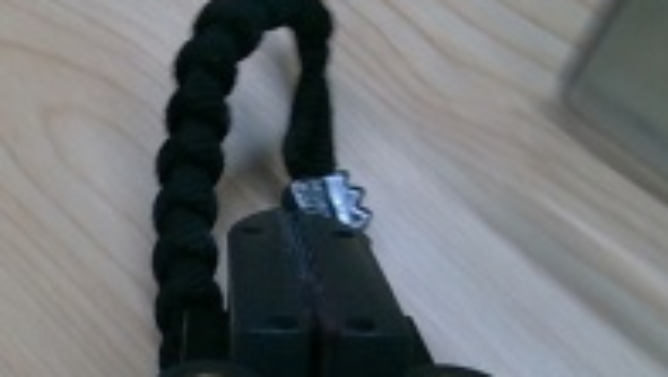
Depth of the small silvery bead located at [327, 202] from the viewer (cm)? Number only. 10.4
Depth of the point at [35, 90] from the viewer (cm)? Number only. 13.4
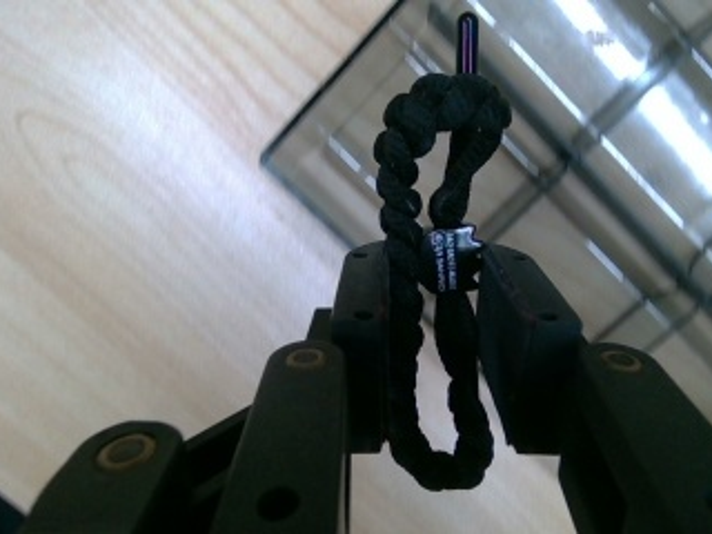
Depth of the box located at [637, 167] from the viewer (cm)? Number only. 15.3
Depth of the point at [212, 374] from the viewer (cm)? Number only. 19.4
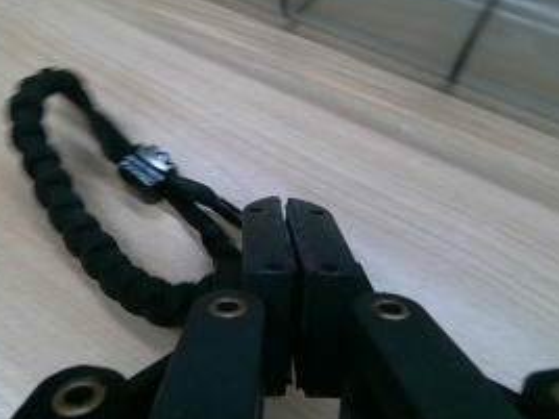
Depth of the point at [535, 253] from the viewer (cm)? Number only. 12.3
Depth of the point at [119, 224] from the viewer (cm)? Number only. 12.1
